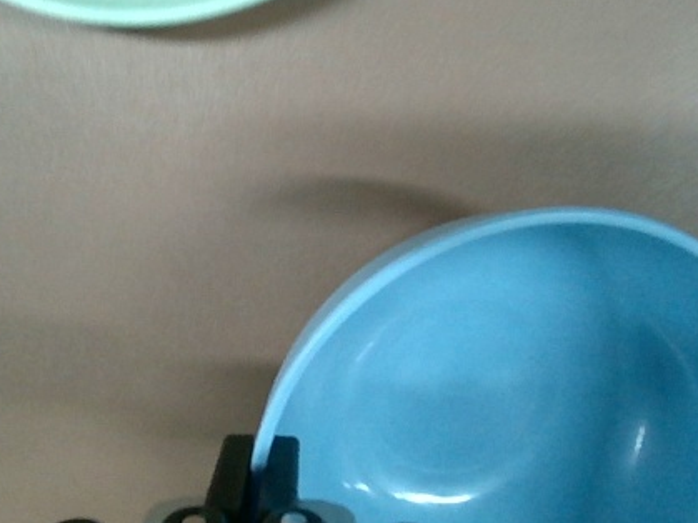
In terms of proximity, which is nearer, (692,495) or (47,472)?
(692,495)

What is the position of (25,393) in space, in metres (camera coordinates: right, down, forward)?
(-0.116, 0.047, 0.222)

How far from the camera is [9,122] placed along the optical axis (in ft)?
0.653

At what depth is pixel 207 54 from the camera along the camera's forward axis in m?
0.195

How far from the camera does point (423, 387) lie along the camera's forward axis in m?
0.197

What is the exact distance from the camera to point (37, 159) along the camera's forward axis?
202 millimetres

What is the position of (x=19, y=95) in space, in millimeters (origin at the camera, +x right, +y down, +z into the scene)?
(-105, -53, 197)

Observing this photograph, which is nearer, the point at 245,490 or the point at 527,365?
the point at 245,490

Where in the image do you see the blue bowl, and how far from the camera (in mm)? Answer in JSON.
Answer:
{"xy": [563, 412], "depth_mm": 200}

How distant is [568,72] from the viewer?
0.652ft

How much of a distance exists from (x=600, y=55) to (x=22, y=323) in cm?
20.7

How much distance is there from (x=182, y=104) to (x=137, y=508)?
14.8cm

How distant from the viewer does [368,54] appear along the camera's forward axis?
0.196 meters

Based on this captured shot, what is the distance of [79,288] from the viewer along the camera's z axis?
0.213 metres

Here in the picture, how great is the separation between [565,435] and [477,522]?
0.125 feet

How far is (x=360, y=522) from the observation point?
7.66 inches

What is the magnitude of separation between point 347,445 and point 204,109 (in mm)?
112

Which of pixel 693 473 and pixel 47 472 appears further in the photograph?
pixel 47 472
